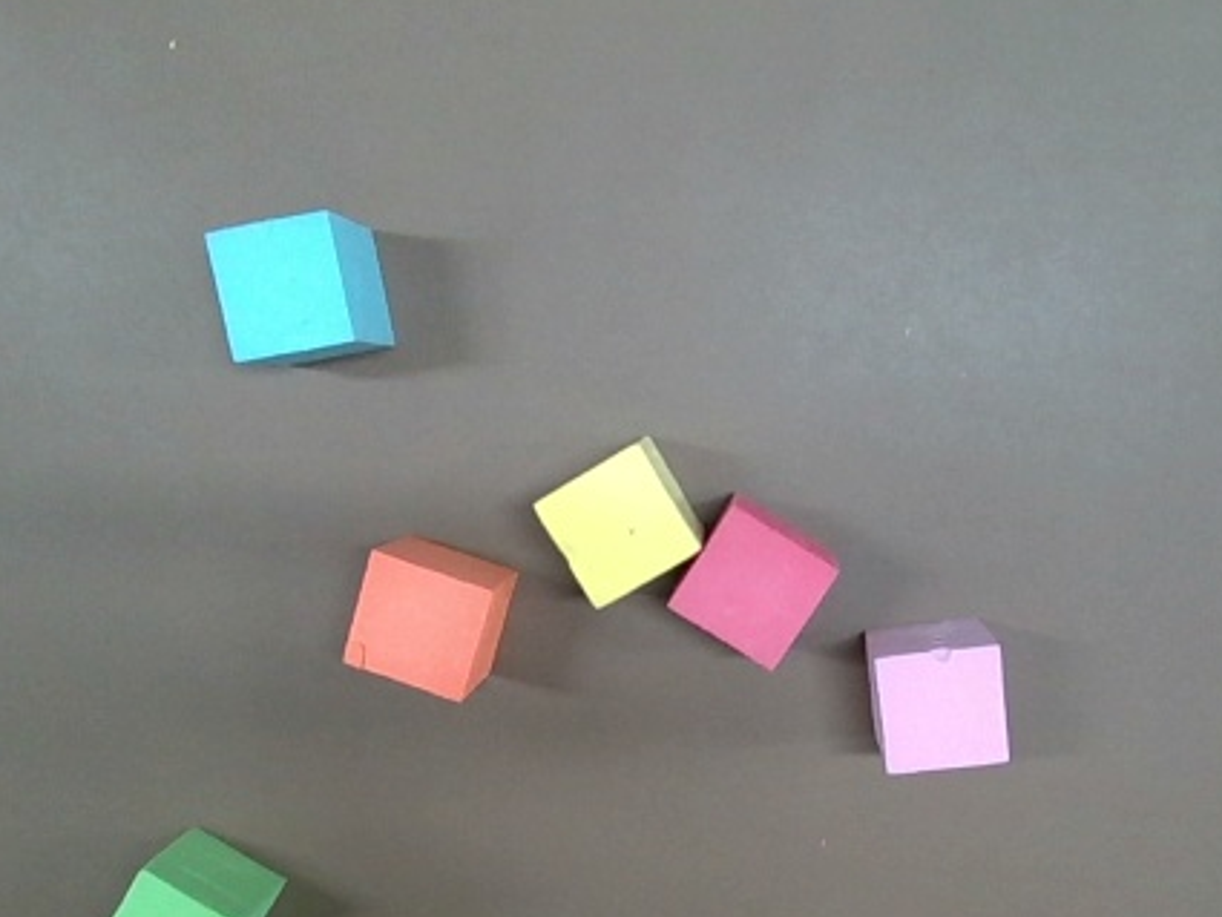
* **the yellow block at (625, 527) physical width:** 61 mm
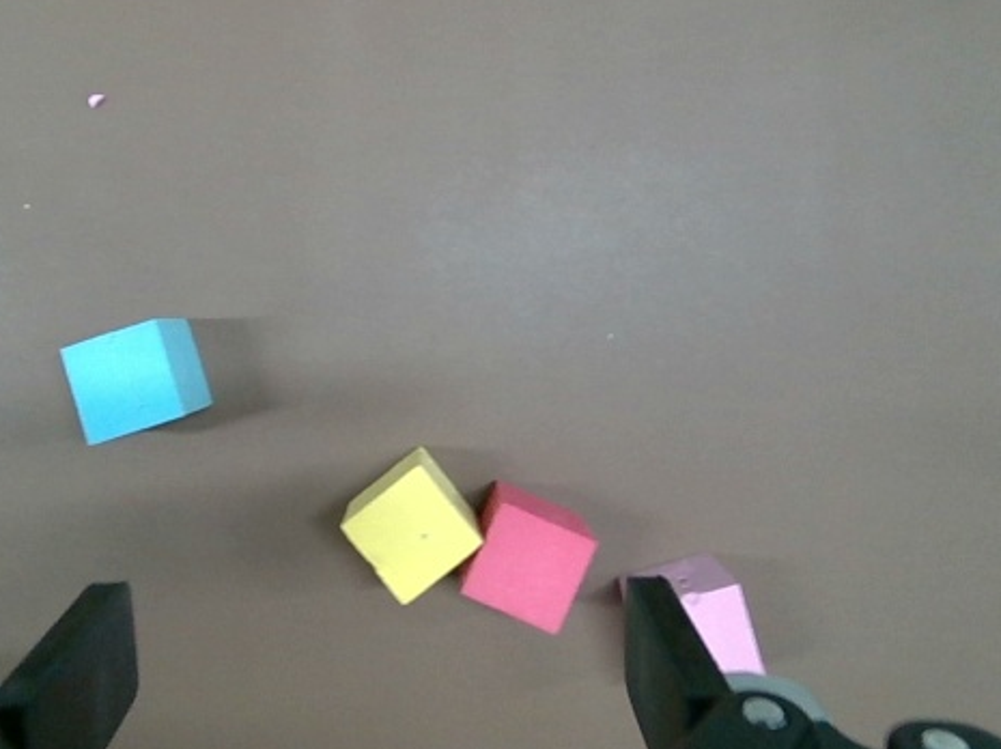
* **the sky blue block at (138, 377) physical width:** 78 mm
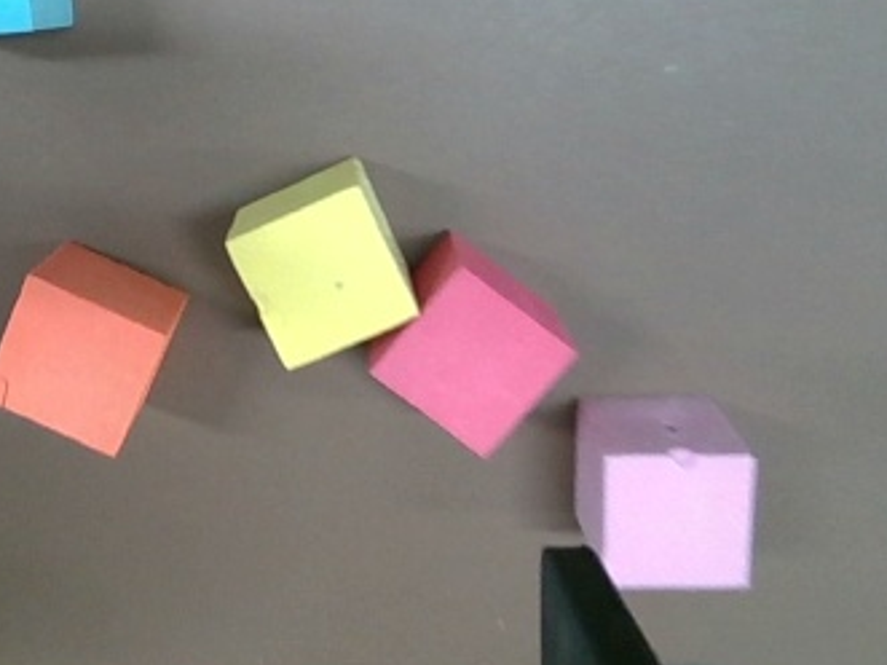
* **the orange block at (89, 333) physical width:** 64 mm
